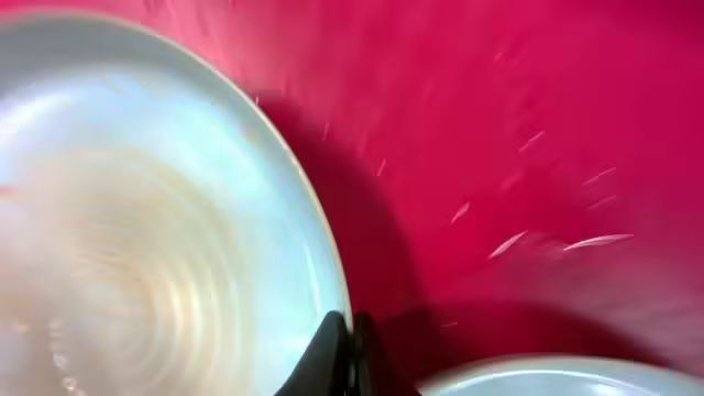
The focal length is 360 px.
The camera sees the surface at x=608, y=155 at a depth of 108 mm.
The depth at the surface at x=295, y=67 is 116 mm.
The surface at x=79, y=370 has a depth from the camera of 121 mm.
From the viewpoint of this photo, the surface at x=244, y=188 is 109 mm away.
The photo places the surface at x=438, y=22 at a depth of 111 mm.
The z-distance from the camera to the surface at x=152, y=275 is 117 mm.
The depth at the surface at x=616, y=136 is 108 mm.
